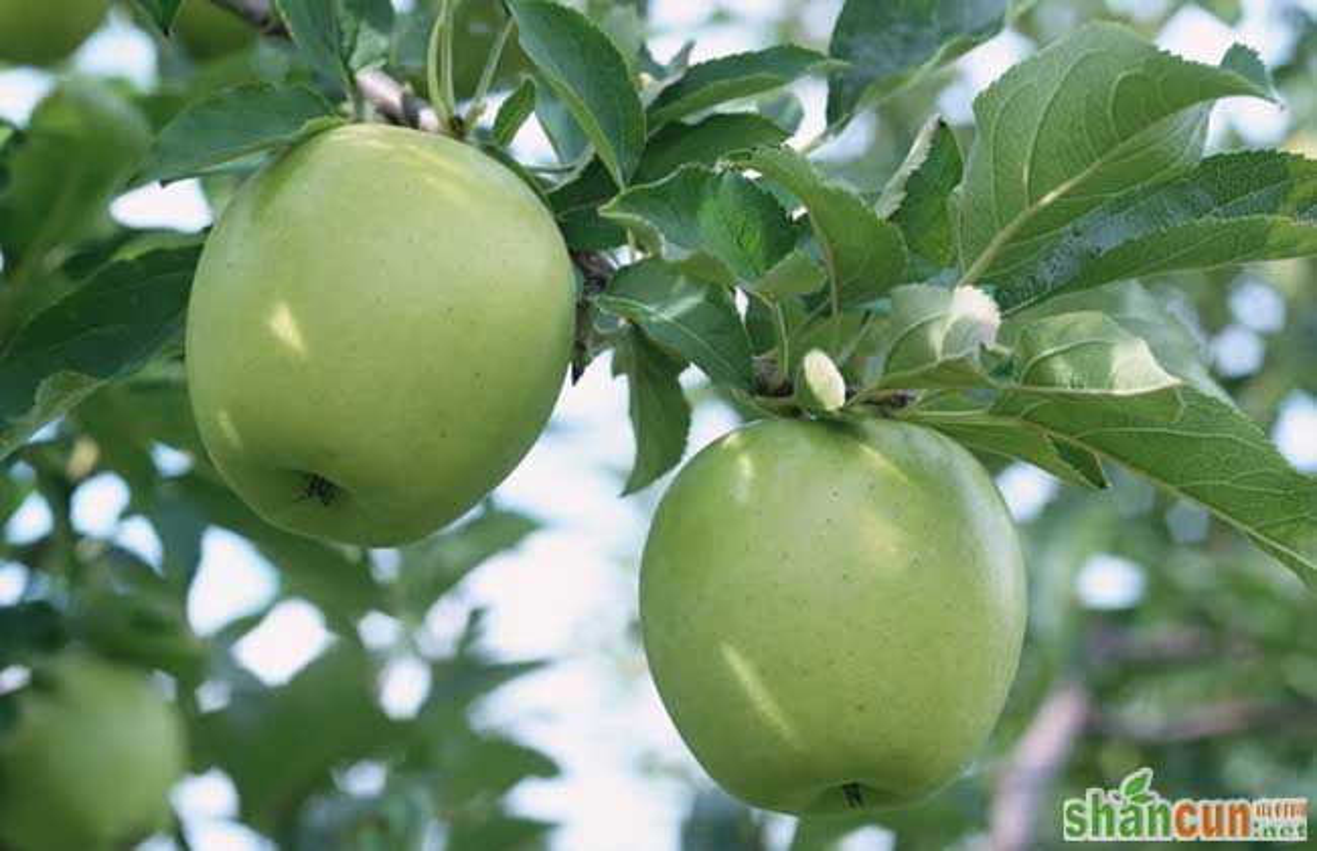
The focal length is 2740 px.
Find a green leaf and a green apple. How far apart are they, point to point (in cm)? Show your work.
Green leaf: at (1078, 138), depth ≈ 55.5 cm
Green apple: at (377, 335), depth ≈ 52.5 cm
Difference across the image ≈ 14.5 cm
Depth difference = 55.5 - 52.5 = 3.0 cm
Total distance = √(difference across the image² + depth difference²) = √(14.5² + 3.0²) = 14.8 cm
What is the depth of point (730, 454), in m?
0.559
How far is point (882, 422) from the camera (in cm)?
56.3
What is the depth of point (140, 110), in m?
0.744
